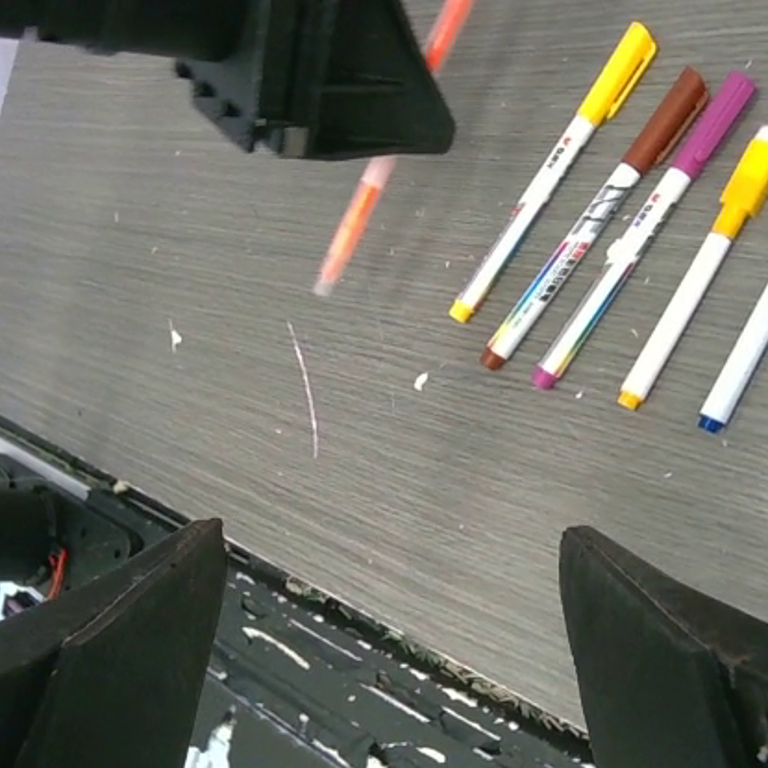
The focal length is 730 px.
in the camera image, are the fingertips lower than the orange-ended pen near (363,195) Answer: Yes.
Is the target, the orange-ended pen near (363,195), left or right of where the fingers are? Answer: Left.
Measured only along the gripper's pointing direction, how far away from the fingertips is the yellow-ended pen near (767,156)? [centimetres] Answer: 16.6 cm.
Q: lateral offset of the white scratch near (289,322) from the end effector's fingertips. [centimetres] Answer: Left: 5.9 cm.
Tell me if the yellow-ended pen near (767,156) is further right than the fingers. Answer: Yes.
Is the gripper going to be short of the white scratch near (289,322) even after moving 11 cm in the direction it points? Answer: Yes.
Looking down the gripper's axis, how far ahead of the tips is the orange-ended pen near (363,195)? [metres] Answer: 0.221 m.
